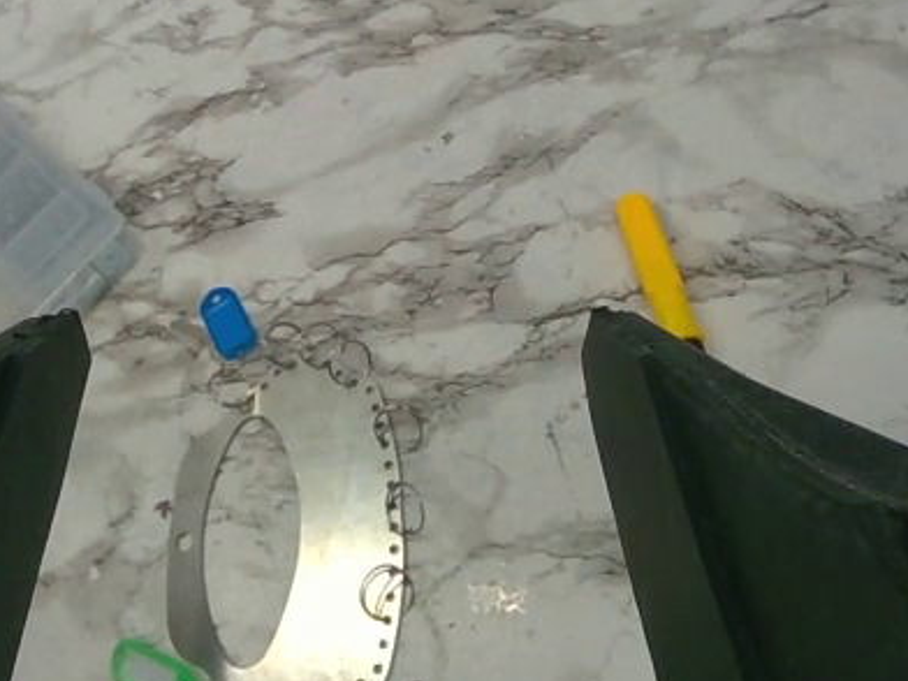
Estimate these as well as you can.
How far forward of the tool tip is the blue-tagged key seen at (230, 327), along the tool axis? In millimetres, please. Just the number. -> 189
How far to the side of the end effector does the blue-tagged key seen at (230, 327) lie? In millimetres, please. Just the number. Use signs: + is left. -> 64
